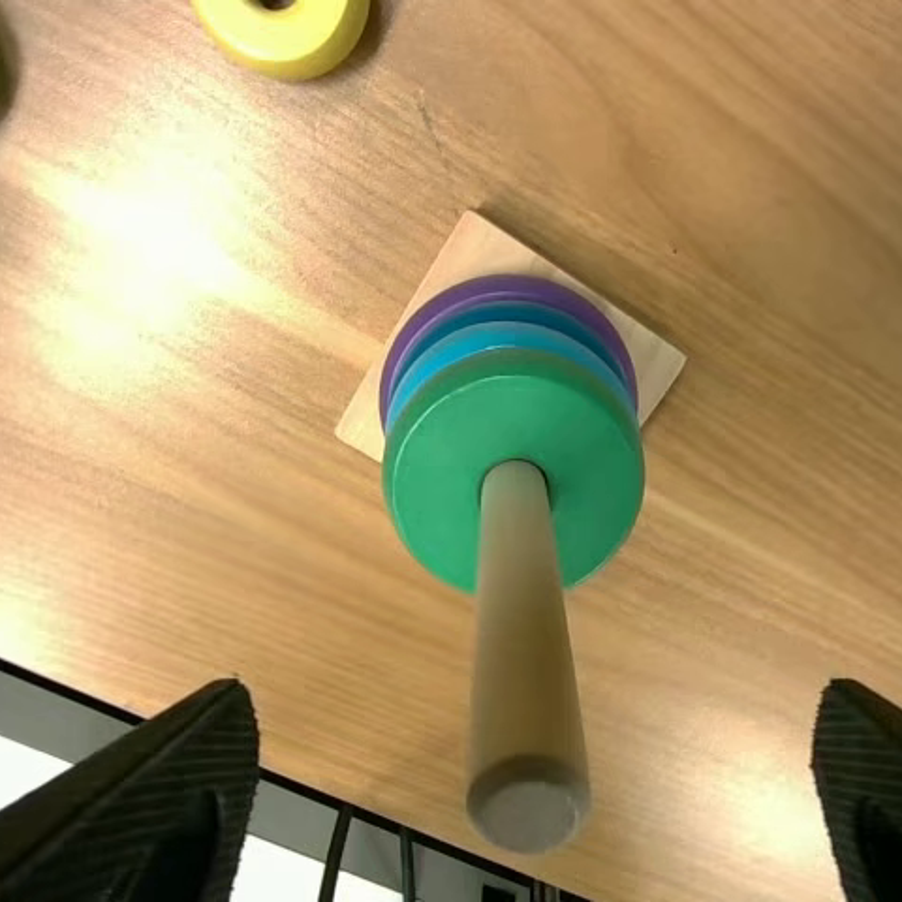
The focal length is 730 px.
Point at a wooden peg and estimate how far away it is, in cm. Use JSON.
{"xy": [525, 696], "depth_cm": 8.9}
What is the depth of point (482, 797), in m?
0.08
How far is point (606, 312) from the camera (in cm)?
22.8
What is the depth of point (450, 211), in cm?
23.3
